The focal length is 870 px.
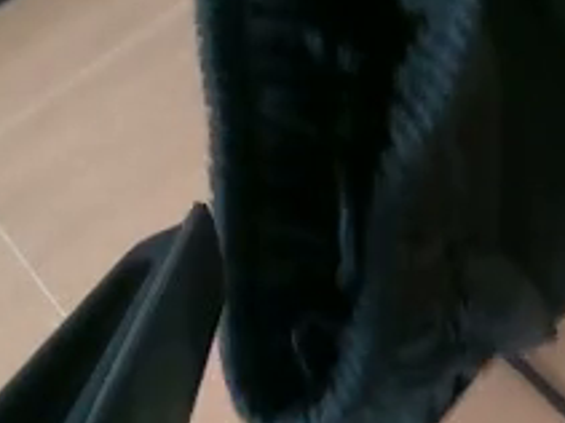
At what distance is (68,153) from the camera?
5.429 ft

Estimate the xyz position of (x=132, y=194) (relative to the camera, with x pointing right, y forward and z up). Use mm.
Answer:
(-242, 1580, 26)

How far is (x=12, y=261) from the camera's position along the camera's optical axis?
5.105 ft

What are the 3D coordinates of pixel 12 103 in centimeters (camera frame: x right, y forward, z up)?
(-47.3, 174.5, 19.2)

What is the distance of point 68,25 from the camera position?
71.98 inches

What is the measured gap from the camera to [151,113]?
1.669 m

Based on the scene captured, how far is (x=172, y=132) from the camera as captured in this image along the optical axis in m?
1.637

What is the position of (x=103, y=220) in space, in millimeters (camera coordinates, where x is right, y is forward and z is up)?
(-288, 1565, -19)

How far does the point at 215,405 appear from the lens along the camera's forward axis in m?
1.322

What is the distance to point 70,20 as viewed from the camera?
6.011 feet

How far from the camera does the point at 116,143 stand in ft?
5.411

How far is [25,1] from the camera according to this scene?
1884 mm
